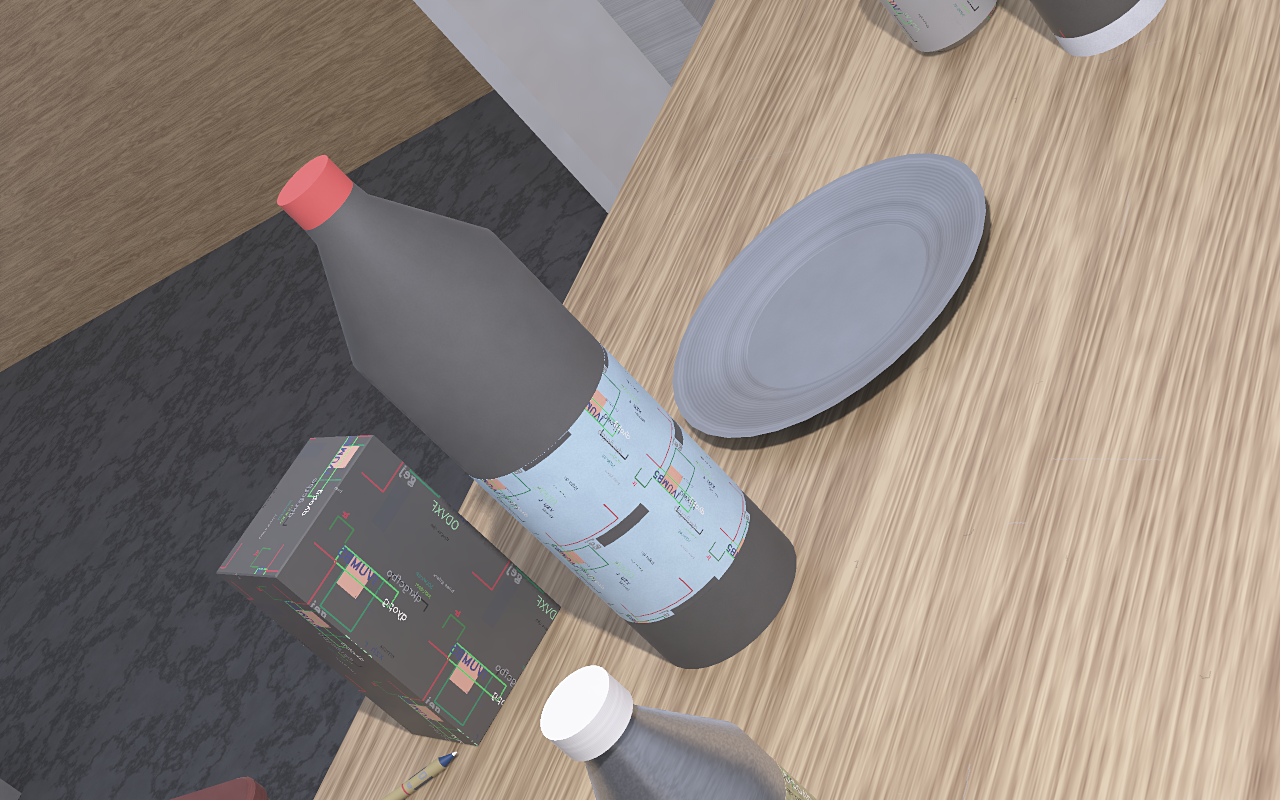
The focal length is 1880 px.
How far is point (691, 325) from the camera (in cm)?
114.7
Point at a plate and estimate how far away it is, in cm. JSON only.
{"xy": [829, 295], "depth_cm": 109.1}
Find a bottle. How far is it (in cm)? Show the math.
Pixel: (545, 419)
Endpoints: (292, 177), (769, 624)
Span in pixels = sqrt((769 - 292)**2 + (624 - 177)**2) = 654 px
Actual span ~ 31.7 cm
Distance from the camera = focal length * actual span / span in pixels = 1880 * 31.7 / 654 = 91.1 cm
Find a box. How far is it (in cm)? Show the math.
Pixel: (391, 588)
Endpoints: (275, 488), (514, 684)
Span in pixels = sqrt((514 - 275)**2 + (684 - 488)**2) = 309 px
Actual span ~ 16.9 cm
Distance from the camera = focal length * actual span / span in pixels = 1880 * 16.9 / 309 = 102.8 cm
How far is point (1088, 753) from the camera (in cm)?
74.2
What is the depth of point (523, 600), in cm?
104.5
